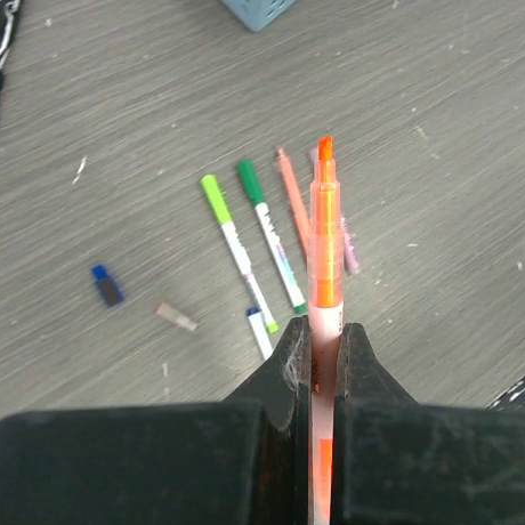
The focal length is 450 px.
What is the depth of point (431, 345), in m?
0.428
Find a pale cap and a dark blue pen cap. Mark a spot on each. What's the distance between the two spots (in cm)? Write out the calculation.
Pale cap: at (175, 318), depth ~ 36.1 cm
Dark blue pen cap: at (105, 287), depth ~ 34.3 cm
Offset in the image plane ~ 5.5 cm
Depth offset = 36.1 - 34.3 = 1.8 cm
Total distance = sqrt(offset in the image plane**2 + depth offset**2) = sqrt(5.5**2 + 1.8**2) = 5.8 cm
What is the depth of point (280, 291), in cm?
39.1
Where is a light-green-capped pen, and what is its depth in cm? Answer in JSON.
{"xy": [236, 255], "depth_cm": 37.5}
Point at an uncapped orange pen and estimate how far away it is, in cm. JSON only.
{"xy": [324, 244], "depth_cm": 11.6}
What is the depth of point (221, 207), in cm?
37.2
